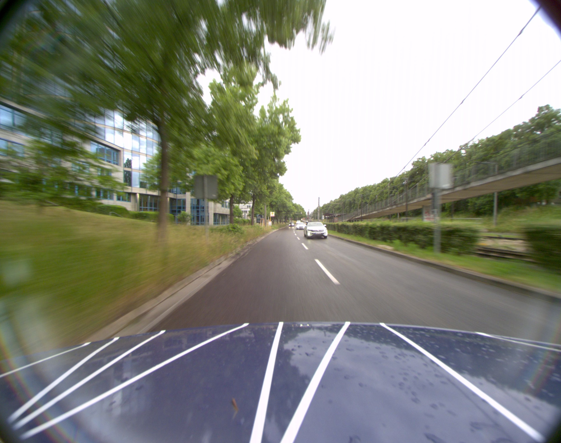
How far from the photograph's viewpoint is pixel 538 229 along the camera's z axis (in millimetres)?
5116

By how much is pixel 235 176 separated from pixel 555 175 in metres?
17.4

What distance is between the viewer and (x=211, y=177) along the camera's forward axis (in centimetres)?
869

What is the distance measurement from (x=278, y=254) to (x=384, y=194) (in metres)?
81.0

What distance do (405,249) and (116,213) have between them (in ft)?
96.2

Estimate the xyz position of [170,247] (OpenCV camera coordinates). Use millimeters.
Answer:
(-2870, 614, 5063)

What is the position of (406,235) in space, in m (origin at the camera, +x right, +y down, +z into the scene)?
(6.70, 0.61, 10.56)

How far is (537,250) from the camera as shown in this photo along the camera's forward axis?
204 inches

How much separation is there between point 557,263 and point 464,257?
3.12 meters

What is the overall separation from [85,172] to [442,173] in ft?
51.8

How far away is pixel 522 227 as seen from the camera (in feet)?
18.1

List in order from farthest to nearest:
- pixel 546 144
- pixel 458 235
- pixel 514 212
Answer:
pixel 514 212 → pixel 546 144 → pixel 458 235

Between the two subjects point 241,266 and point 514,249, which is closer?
point 241,266

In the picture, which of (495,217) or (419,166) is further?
(419,166)

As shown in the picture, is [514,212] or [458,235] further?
[514,212]

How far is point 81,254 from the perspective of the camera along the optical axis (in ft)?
12.7

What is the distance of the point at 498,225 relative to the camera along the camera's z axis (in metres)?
30.0

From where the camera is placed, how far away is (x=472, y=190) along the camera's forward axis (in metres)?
14.9

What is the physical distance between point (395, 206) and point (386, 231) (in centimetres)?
1450

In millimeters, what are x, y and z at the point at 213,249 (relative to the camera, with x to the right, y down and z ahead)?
(-2692, 1016, 7782)

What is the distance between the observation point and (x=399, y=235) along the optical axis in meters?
11.6

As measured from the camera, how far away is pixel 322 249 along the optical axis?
10.7 meters

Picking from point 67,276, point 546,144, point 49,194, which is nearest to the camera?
point 67,276
